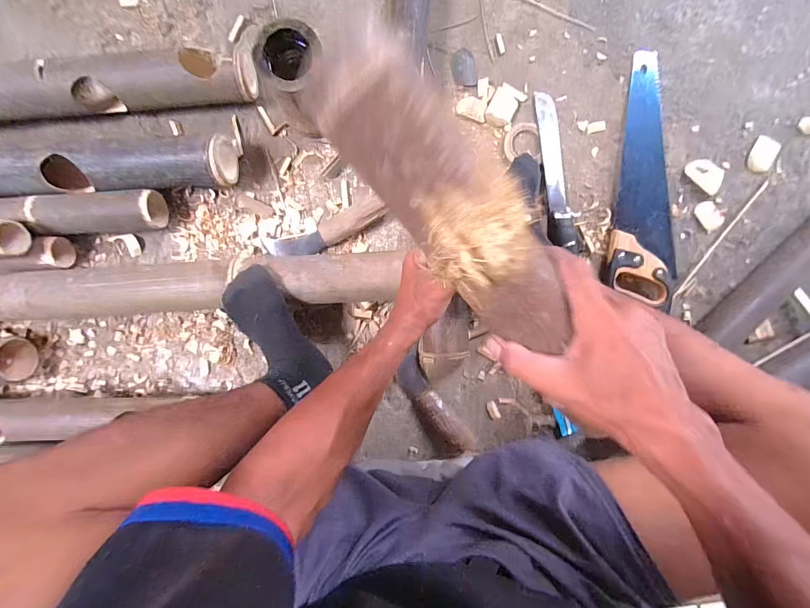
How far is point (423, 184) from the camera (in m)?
0.218
